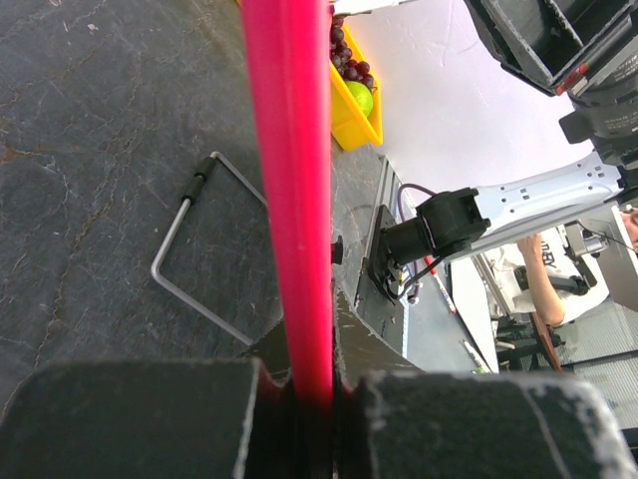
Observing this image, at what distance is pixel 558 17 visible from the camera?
0.666 feet

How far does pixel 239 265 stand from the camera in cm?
31.2

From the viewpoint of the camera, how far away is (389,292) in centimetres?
54.7

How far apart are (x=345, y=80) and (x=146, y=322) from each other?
1.736 ft

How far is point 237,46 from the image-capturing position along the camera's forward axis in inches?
17.71

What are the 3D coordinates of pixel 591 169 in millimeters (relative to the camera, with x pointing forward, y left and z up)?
(522, -359, 96)

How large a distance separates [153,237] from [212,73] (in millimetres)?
210

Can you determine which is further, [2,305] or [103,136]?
[103,136]

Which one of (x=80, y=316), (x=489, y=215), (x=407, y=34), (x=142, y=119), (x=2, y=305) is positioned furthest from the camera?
(x=407, y=34)

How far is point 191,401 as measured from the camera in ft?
0.11

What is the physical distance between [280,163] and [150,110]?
29.2 centimetres

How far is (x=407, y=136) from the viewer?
2.737 feet

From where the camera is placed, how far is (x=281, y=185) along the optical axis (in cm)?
4.4

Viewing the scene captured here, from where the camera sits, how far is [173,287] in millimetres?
243

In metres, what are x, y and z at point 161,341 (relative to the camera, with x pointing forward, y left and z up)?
(0.228, 0.096, -0.060)

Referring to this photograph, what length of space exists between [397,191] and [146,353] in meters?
0.69

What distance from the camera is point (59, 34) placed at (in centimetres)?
24.7

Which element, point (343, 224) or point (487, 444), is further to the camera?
point (343, 224)

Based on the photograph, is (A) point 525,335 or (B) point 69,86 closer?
(B) point 69,86

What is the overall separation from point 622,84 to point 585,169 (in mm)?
314

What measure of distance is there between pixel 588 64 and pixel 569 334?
16.259ft

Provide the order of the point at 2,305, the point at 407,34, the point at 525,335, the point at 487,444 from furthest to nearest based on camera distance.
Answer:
the point at 525,335
the point at 407,34
the point at 2,305
the point at 487,444

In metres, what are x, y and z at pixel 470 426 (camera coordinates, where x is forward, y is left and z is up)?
(0.031, -0.011, -0.015)
